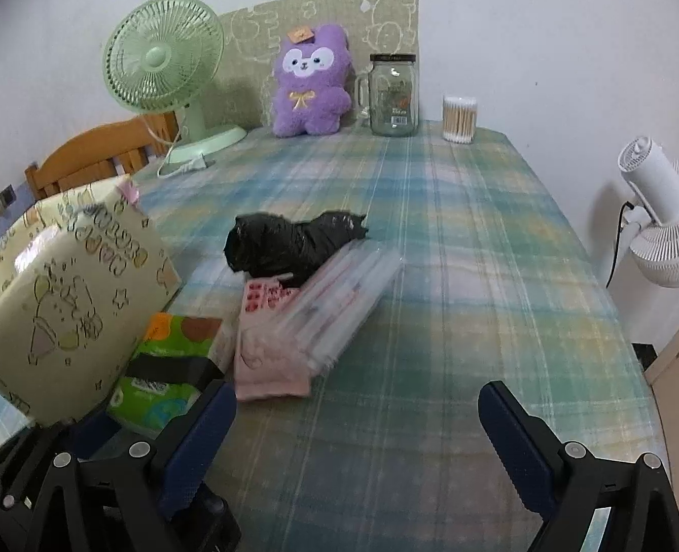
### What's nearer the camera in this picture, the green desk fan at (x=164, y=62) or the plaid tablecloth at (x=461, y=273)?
plaid tablecloth

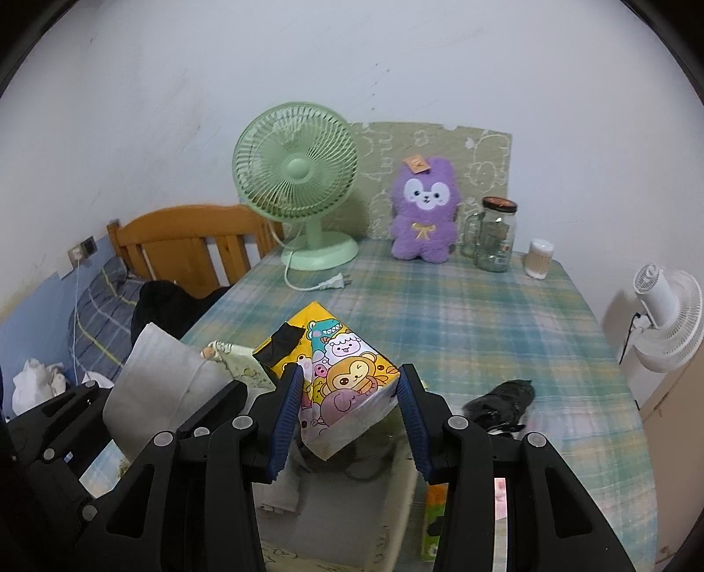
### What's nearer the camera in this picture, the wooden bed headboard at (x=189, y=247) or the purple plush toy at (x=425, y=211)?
purple plush toy

